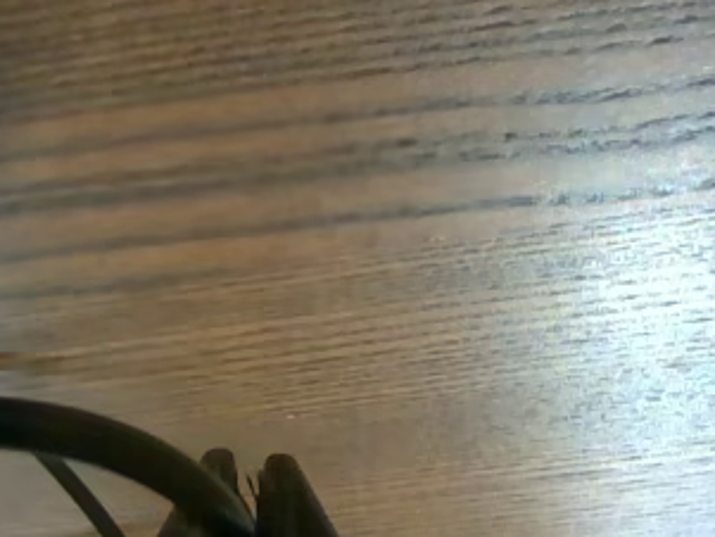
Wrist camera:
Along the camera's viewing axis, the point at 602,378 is 17 cm out.
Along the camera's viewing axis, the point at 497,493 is 19 cm out.
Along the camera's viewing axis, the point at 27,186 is 13 cm out.
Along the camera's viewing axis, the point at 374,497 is 19 cm out.
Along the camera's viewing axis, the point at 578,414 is 18 cm out.
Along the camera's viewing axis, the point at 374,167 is 14 cm out.
